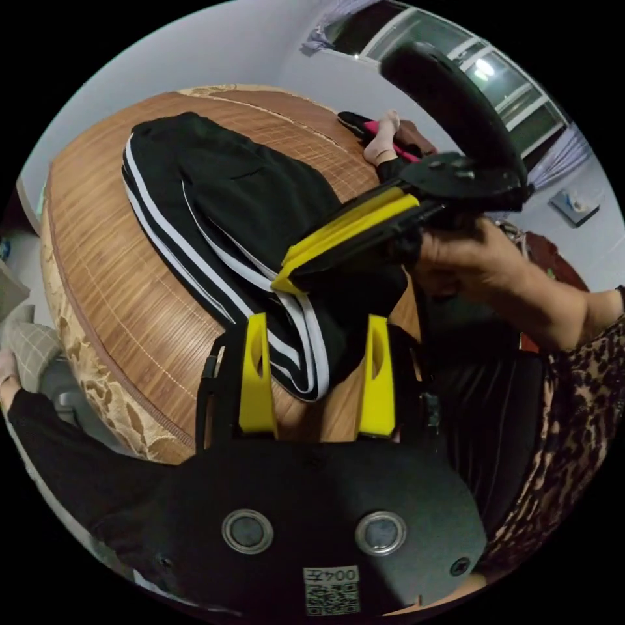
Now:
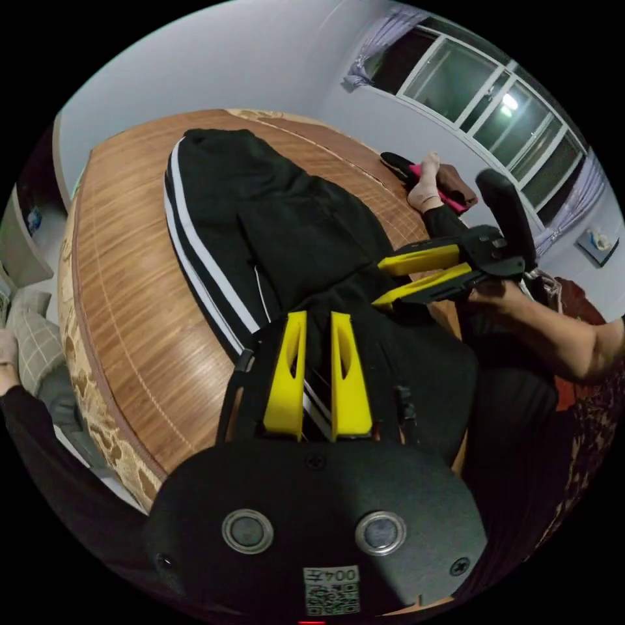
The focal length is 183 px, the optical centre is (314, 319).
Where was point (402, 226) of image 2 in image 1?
[351, 179]
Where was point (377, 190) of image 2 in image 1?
[328, 148]
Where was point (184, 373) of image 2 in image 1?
[156, 313]
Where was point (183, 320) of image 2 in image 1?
[153, 274]
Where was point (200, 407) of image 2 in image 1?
[169, 337]
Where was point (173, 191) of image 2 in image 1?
[133, 180]
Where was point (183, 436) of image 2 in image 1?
[158, 363]
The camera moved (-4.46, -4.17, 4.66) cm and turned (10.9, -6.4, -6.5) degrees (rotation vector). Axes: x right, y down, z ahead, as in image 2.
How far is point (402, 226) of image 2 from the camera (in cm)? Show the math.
Match in image 1: (351, 179)
Lens distortion: too large to triangulate
Depth by eye: about 41.8 cm
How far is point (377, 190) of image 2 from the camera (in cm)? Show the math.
Match in image 1: (328, 148)
Lens distortion: too large to triangulate
Depth by eye: about 48.3 cm
